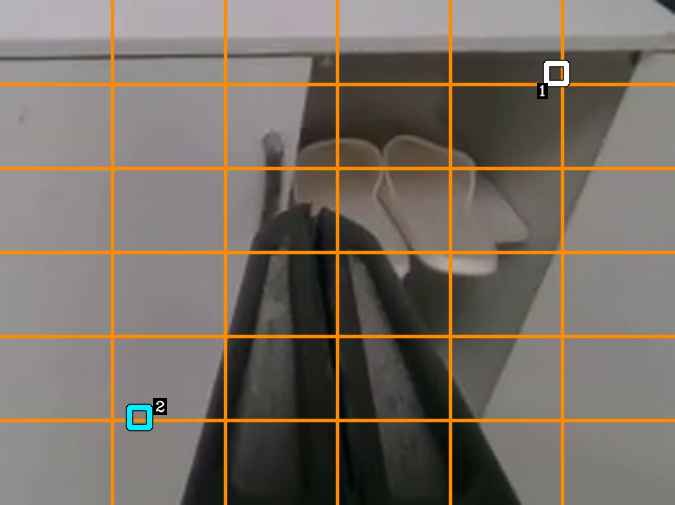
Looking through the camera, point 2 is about 64 cm away.
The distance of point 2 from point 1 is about 43 cm.
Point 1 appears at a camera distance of 70 cm.
